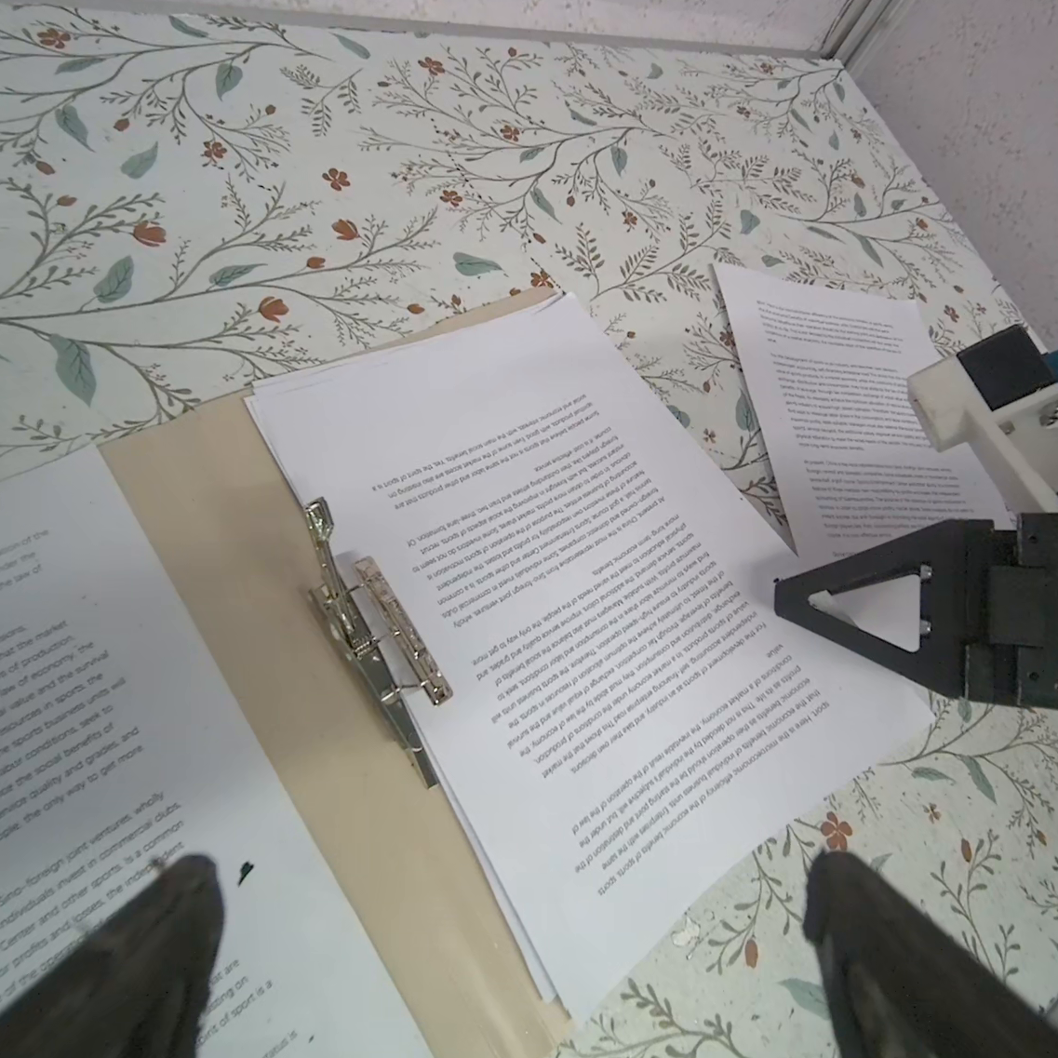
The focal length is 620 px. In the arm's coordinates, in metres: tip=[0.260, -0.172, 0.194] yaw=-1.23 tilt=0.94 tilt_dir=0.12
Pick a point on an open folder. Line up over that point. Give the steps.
Open folder: pixel (178, 493)
Going straight down, the gripper lands at: (385, 870)
Offset right in the image ~ -0.106 m
Offset up in the image ~ 0.147 m
Image right, in the arm's axes = (cos(yaw), sin(yaw)) = (cos(-1.23), sin(-1.23)) = (0.334, -0.942)
Image up, in the arm's axes = (-sin(yaw), cos(yaw)) = (0.942, 0.334)
Move = offset right * image right + offset up * image up = -0.106 * (0.334, -0.942) + 0.147 * (0.942, 0.334) = (0.103, 0.149) m
Goal = tip + move = (0.260, -0.172) + (0.103, 0.149) = (0.363, -0.023) m
Length of the move = sqrt(0.103**2 + 0.149**2) = 0.181 m
Lined up before moving (within 0.02 m)? 0.181 >= 0.02, so no
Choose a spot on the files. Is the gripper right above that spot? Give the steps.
Files: pixel (554, 561)
Going straight down, the gripper lands at: (385, 870)
Offset right in the image ~ 0.076 m
Offset up in the image ~ 0.137 m
Image right, in the arm's axes = (cos(yaw), sin(yaw)) = (cos(-1.23), sin(-1.23)) = (0.334, -0.942)
Image up, in the arm's axes = (-sin(yaw), cos(yaw)) = (0.942, 0.334)
Move = offset right * image right + offset up * image up = 0.076 * (0.334, -0.942) + 0.137 * (0.942, 0.334) = (0.154, -0.026) m
Goal = tip + move = (0.260, -0.172) + (0.154, -0.026) = (0.414, -0.198) m
Length of the move = sqrt(0.154**2 + (-0.026)**2) = 0.156 m
Lined up (within 0.02 m)? 0.156 >= 0.02, so no
